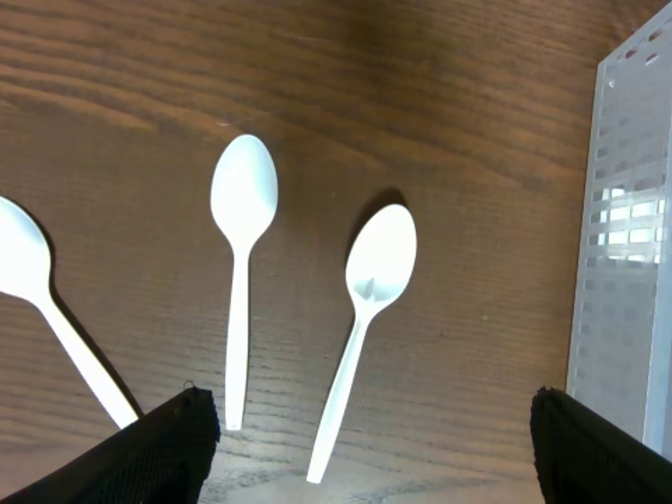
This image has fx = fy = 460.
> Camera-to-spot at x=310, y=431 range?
Roughly 269 mm.
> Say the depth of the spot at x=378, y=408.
272 mm, roughly.
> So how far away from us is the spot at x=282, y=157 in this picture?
About 272 mm from the camera.
